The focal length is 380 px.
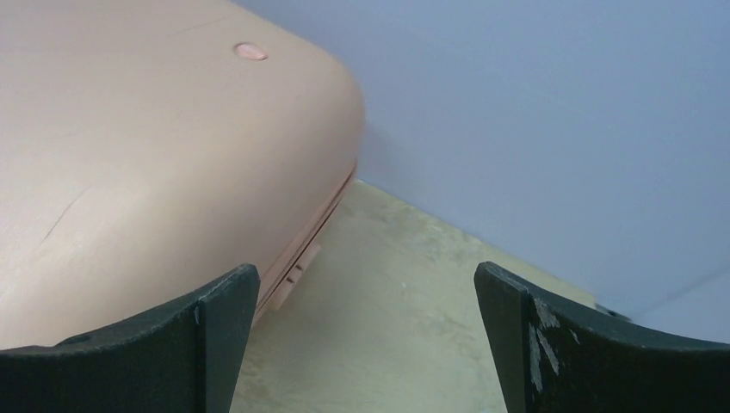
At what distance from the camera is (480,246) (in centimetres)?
57.2

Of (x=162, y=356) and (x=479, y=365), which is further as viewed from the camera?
(x=479, y=365)

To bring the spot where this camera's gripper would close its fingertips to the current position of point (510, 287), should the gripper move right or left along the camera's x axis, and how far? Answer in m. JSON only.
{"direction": "right", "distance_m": 0.044}

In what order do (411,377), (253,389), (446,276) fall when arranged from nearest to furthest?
(253,389) → (411,377) → (446,276)

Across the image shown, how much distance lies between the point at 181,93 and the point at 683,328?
24.43 inches

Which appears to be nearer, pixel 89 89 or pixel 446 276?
pixel 89 89

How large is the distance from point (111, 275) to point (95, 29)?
20.3 cm

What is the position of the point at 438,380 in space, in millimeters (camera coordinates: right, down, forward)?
(74, 188, 413)

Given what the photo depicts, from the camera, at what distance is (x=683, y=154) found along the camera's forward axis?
400mm

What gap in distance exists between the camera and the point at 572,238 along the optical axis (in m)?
0.522

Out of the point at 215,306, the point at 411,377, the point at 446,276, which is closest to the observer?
the point at 215,306

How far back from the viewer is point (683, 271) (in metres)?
0.490

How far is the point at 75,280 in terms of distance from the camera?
16.6 centimetres

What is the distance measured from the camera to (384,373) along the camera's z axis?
401 mm

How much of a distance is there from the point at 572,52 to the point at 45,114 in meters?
0.439

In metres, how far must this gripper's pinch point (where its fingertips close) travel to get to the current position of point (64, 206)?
0.152

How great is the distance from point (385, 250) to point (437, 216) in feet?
0.395

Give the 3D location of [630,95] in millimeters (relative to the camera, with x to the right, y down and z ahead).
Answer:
(269, -120, 384)

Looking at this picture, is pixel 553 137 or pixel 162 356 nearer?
pixel 162 356

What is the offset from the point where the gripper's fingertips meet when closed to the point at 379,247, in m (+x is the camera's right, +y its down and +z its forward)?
(0.011, 0.023, 0.364)

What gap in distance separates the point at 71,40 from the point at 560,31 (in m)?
0.418

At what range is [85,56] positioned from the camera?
0.247 metres

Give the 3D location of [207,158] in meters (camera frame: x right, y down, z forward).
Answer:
(-0.098, -0.032, 0.222)

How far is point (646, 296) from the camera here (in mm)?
536

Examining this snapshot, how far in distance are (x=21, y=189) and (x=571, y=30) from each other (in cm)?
44.6

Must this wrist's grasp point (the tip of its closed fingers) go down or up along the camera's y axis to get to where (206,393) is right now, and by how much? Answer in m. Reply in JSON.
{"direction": "down", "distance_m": 0.023}

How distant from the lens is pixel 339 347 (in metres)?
0.405
